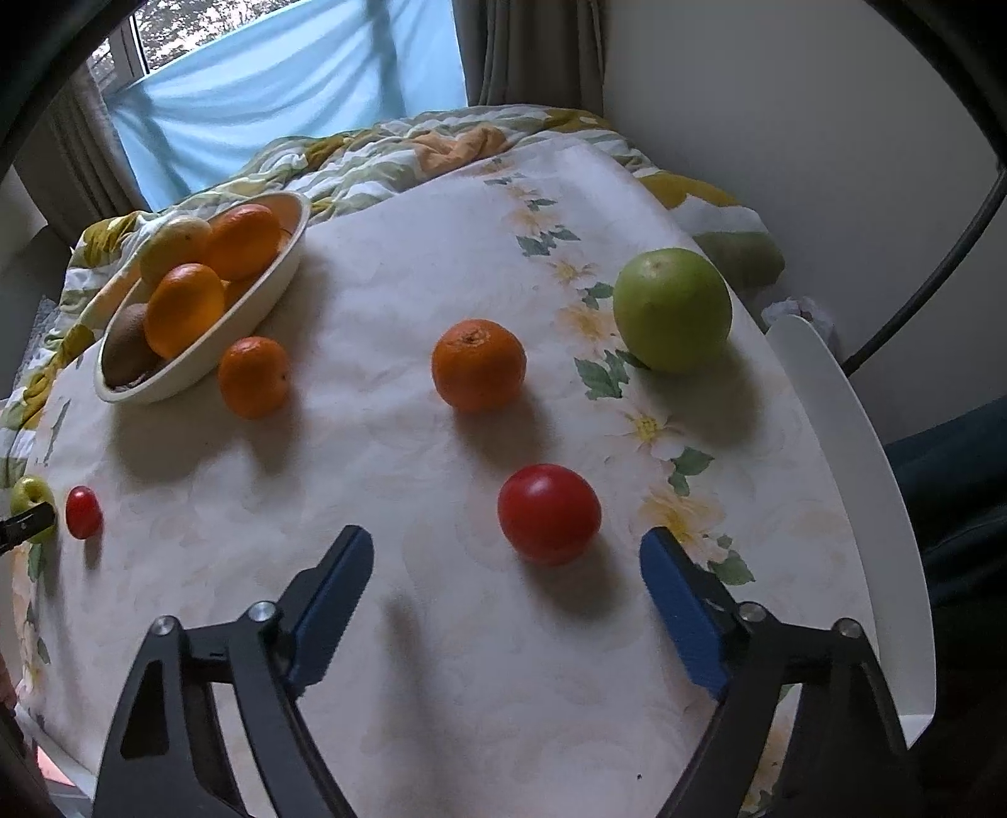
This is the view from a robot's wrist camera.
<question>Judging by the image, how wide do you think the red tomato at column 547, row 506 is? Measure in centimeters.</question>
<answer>3.0</answer>
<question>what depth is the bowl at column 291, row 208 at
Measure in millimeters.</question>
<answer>216</answer>
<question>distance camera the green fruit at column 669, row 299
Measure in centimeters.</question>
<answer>12.9</answer>
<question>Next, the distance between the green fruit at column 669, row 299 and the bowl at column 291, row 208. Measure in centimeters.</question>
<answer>25.8</answer>
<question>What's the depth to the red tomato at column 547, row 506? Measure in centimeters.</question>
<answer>11.2</answer>
